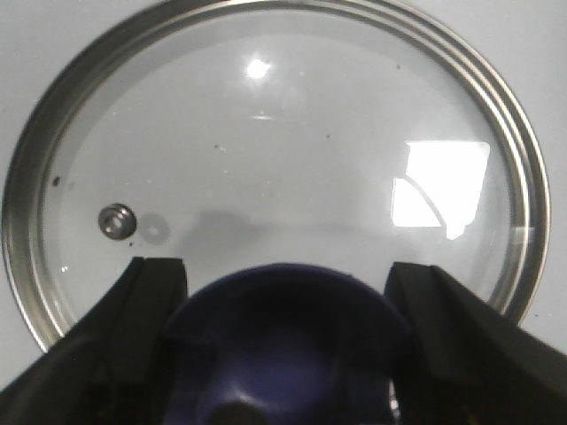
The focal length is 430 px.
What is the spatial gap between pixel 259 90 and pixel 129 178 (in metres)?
0.049

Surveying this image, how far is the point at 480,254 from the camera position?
156 millimetres

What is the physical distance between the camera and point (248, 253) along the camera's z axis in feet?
0.495

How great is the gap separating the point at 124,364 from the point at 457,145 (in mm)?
115

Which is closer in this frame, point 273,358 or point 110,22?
point 273,358

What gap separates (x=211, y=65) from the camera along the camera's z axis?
12.9 cm

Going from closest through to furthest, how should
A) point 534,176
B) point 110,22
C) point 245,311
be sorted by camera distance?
point 245,311 < point 110,22 < point 534,176

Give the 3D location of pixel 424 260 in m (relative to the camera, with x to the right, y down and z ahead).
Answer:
(0.050, 0.024, 0.156)

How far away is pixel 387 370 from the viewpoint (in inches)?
3.76

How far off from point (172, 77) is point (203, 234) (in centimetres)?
5.2

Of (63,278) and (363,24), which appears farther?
(63,278)

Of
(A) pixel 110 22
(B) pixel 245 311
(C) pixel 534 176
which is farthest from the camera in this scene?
(C) pixel 534 176

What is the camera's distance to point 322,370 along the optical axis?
3.91 inches

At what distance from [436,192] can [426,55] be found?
0.045 m

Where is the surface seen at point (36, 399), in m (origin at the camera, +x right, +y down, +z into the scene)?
(-0.036, 0.031, 0.064)

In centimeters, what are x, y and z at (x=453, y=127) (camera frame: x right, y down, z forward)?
(5.4, -2.1, 13.9)

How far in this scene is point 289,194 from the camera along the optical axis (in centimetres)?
14.4

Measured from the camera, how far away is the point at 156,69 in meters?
0.128

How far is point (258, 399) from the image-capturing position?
0.101 meters

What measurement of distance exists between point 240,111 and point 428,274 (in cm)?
7.2

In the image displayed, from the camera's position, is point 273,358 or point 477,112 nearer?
point 273,358

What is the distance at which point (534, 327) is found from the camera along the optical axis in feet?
0.554
